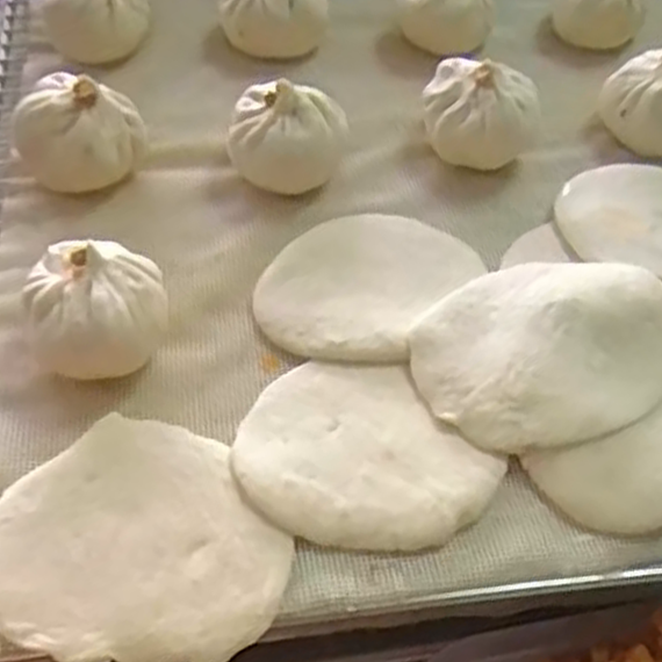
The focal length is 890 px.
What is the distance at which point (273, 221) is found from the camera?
16.63 inches

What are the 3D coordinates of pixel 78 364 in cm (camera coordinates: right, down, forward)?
(-9.7, 1.2, 34.7)

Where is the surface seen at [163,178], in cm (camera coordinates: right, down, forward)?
(-8.2, -7.5, 43.5)

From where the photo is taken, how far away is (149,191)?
43.1 centimetres

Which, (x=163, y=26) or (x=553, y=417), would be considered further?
(x=163, y=26)

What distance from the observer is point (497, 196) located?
452 mm

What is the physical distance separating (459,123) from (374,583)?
229 mm

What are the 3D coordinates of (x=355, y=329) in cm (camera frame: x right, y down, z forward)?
(1.0, -0.1, 36.9)

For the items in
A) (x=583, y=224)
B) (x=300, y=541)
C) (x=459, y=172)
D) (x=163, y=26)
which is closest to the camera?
(x=300, y=541)

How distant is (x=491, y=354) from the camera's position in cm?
35.5

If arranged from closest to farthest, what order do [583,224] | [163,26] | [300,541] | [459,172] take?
1. [300,541]
2. [583,224]
3. [459,172]
4. [163,26]

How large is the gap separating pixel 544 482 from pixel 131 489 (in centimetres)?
15.3

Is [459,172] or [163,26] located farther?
[163,26]

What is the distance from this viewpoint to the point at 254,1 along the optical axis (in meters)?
0.485

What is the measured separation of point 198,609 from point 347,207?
21.3 centimetres

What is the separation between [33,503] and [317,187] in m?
0.205

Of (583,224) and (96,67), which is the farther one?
(96,67)

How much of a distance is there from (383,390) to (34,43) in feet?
0.993

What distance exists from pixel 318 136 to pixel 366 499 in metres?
0.178

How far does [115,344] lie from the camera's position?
341mm

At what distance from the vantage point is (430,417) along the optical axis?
0.349 m

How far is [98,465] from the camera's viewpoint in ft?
1.069

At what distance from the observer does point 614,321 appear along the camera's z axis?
1.168 feet
